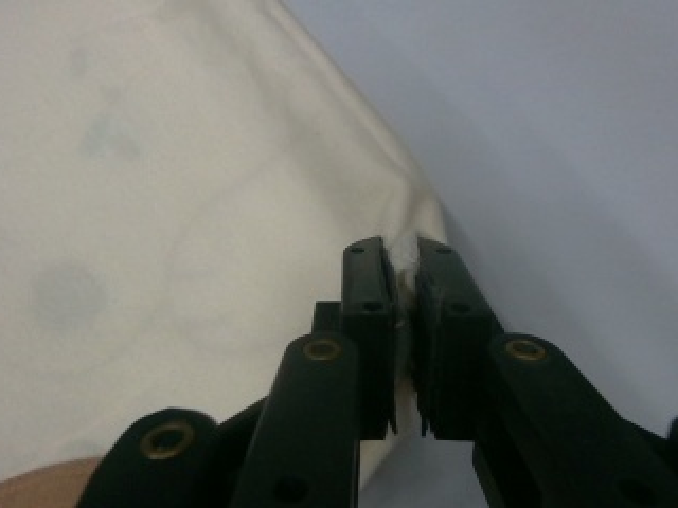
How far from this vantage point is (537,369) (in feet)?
0.21

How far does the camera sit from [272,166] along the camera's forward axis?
0.14m

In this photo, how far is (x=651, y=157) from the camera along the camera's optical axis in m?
0.15

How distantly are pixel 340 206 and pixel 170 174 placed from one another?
2.26 inches

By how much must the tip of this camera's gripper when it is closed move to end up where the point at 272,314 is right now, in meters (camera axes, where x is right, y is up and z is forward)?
(-0.028, -0.009, 0.004)

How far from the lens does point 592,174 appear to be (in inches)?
5.80

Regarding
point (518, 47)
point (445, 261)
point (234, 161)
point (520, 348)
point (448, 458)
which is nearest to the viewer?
point (520, 348)

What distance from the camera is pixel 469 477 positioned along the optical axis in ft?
0.39

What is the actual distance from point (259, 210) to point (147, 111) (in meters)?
0.06

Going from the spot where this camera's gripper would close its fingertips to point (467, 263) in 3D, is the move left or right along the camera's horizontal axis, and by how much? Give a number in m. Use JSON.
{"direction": "right", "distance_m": 0.027}

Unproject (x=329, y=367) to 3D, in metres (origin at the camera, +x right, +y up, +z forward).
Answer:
(-0.001, -0.016, 0.066)

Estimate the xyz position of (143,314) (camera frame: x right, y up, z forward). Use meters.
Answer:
(-0.051, -0.016, 0.122)

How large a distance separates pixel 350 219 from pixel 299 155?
0.098ft

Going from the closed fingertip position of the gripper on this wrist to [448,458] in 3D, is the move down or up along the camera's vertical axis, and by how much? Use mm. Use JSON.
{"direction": "down", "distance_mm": 47}

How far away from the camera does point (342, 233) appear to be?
0.12 metres

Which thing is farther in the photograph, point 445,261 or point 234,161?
point 234,161

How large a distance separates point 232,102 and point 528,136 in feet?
0.33

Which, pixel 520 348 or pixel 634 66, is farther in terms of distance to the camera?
pixel 634 66

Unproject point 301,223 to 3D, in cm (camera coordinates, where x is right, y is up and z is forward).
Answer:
(-1.0, 0.8, 12.6)

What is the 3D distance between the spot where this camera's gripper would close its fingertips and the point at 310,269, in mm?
21

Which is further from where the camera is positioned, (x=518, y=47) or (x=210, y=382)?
(x=518, y=47)

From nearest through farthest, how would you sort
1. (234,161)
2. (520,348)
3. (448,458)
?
(520,348)
(448,458)
(234,161)

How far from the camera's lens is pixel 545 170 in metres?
0.15

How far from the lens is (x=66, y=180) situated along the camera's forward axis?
0.481ft

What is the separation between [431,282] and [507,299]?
0.195ft

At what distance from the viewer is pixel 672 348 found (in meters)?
0.13
